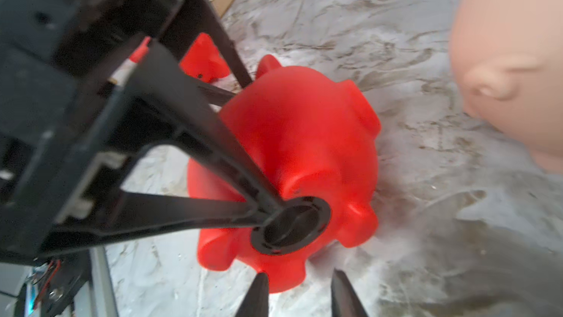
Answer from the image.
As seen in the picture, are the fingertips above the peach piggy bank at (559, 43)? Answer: No
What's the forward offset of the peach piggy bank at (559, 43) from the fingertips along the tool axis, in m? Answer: 0.029 m
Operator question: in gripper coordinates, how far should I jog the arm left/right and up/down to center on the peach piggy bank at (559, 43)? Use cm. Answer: Right 8.7 cm and up 7.6 cm
